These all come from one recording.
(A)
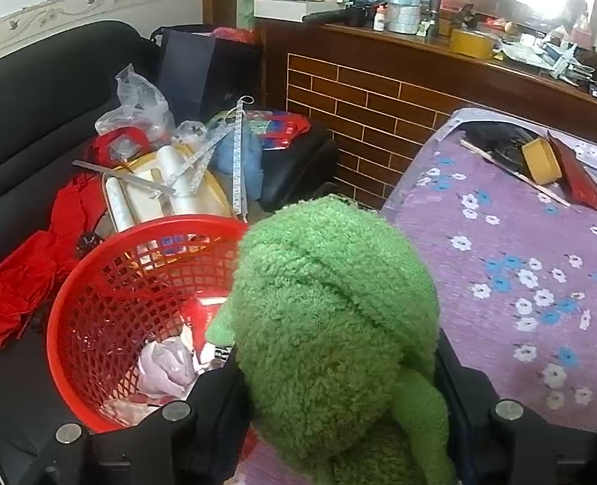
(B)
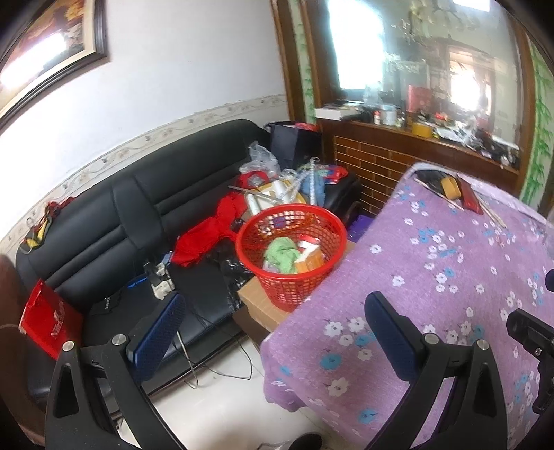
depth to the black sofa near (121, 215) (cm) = 85
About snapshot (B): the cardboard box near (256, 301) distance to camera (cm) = 50
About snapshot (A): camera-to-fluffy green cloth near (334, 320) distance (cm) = 8
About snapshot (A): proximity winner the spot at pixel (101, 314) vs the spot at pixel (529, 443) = spot at pixel (529, 443)
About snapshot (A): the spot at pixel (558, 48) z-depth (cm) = 71
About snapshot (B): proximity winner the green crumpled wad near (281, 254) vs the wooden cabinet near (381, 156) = green crumpled wad
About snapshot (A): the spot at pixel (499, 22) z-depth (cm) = 79
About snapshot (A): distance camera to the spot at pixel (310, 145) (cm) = 103
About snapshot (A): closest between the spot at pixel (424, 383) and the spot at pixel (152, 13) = spot at pixel (424, 383)
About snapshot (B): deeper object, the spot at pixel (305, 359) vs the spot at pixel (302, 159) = spot at pixel (302, 159)
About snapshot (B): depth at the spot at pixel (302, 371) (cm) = 23
